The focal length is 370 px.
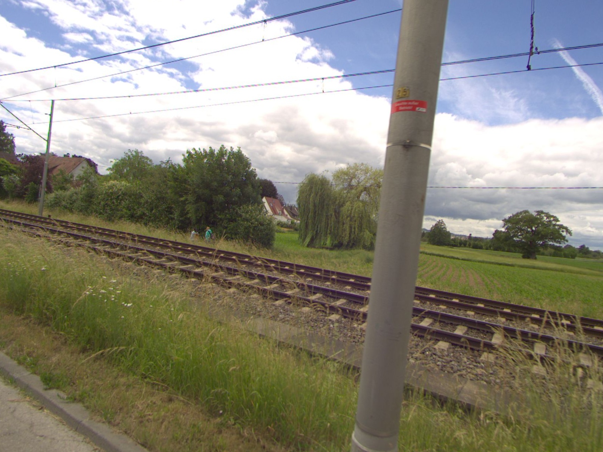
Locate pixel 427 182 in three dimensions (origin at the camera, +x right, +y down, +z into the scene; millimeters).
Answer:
(573, -192, 1668)

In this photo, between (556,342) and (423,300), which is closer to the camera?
(556,342)

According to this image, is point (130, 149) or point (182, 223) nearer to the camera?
point (182, 223)

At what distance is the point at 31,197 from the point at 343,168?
40.7 m

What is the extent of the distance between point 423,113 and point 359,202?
51295 millimetres

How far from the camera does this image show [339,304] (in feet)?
26.6

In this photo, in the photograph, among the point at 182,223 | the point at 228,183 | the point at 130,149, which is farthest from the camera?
the point at 130,149

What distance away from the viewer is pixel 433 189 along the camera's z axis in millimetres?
1698

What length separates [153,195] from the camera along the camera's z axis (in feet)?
108

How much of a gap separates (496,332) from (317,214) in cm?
4729

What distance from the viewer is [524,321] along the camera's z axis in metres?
8.02

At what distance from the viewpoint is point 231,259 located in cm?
1308

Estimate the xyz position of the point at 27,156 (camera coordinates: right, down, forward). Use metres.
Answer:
(-32.94, -8.08, 47.04)

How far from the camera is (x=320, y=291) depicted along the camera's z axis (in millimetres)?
8989

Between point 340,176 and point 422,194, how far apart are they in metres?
53.8

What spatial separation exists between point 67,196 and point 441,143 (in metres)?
48.9

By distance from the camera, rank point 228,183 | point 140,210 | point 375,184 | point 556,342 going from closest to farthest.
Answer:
point 556,342 → point 228,183 → point 140,210 → point 375,184

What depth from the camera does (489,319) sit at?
795 centimetres

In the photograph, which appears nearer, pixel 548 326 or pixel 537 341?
pixel 537 341

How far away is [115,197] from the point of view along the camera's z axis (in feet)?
119

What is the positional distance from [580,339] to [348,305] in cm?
451

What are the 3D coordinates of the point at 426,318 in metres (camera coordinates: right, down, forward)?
(2.58, 1.83, 7.47)

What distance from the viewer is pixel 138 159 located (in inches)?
2605
